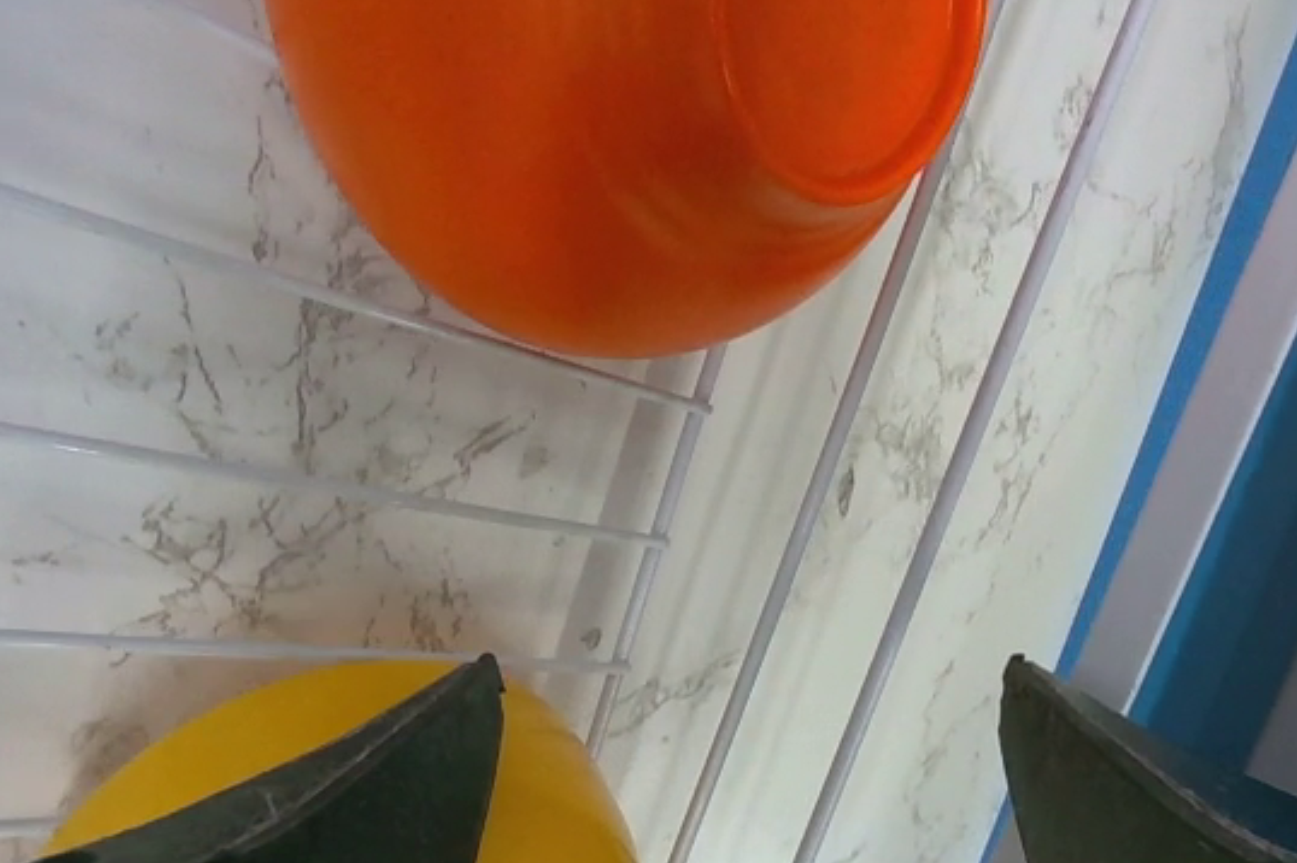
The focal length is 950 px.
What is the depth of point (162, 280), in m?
0.148
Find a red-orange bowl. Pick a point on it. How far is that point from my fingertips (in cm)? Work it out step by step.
Where the fingertips would meet: at (745, 684), depth ≈ 14.9 cm
Red-orange bowl: at (630, 162), depth ≈ 11.6 cm
Forward = object depth − fingertip depth = 11.6 − 14.9 = -3.3 cm
Right of the fingertips ≈ -1.4 cm
Down from the fingertips ≈ -6.9 cm
Straight-line distance = √(forward² + right² + down²) = √((-3.3)² + (-1.4)² + (-6.9)²) = 7.8 cm
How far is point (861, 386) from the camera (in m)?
0.238
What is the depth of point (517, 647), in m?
0.213
